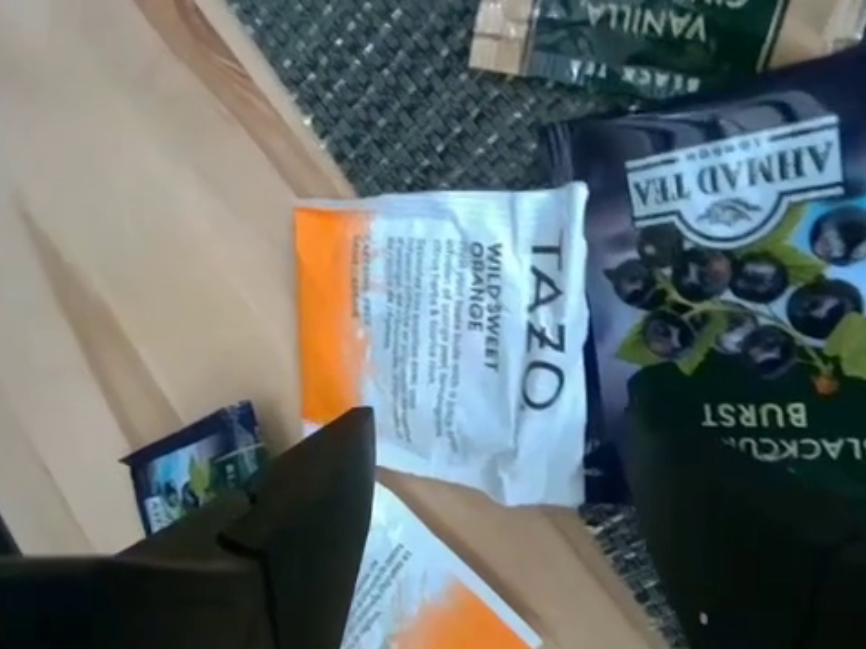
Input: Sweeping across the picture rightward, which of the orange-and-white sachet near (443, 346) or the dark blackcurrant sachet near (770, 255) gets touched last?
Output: the dark blackcurrant sachet
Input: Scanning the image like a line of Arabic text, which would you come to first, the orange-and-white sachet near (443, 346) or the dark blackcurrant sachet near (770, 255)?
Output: the dark blackcurrant sachet
